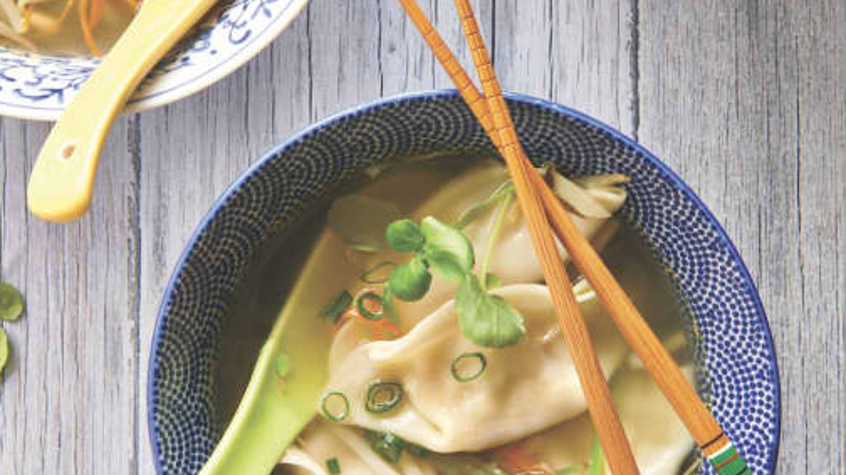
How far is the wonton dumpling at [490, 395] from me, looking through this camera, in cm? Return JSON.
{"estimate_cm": 46.7}
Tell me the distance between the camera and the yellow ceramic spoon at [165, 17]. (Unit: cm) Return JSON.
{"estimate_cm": 46.2}
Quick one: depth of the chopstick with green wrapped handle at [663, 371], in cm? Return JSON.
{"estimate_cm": 42.5}
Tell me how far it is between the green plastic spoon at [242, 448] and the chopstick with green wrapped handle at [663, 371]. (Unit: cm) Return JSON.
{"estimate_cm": 11.2}
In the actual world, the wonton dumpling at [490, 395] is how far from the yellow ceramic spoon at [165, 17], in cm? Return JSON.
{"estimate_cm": 13.6}
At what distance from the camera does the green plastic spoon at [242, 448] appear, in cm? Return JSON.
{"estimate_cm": 45.0}
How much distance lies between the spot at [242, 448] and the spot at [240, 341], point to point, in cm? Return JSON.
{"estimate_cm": 3.3}
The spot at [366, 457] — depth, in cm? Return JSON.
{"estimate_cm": 47.1}
